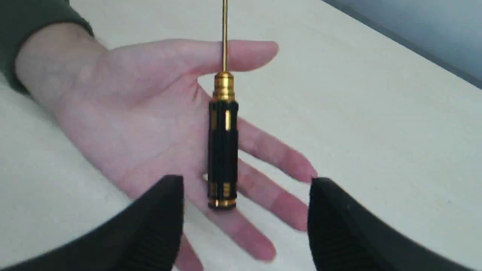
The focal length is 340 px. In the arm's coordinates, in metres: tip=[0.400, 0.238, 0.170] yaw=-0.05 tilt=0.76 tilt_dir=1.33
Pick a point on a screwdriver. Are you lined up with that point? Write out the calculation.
Screwdriver: at (223, 150)
Going straight down, the gripper lands at: (219, 222)
Error right in the image ≈ -0.002 m
Error up in the image ≈ 0.037 m
Image right, in the arm's axes = (cos(yaw), sin(yaw)) = (cos(-0.05), sin(-0.05)) = (0.999, -0.050)
Image up, in the arm's axes = (-sin(yaw), cos(yaw)) = (0.050, 0.999)
Move = error right × image right + error up × image up = -0.002 × (0.999, -0.050) + 0.037 × (0.050, 0.999) = (0.000, 0.037) m
New position = tip + move = (0.400, 0.238) + (0.000, 0.037) = (0.400, 0.275) m
Length of the move = √(0.000² + 0.037²) = 0.037 m
Lined up (within 0.02 m)? 0.037 ≥ 0.02, so no
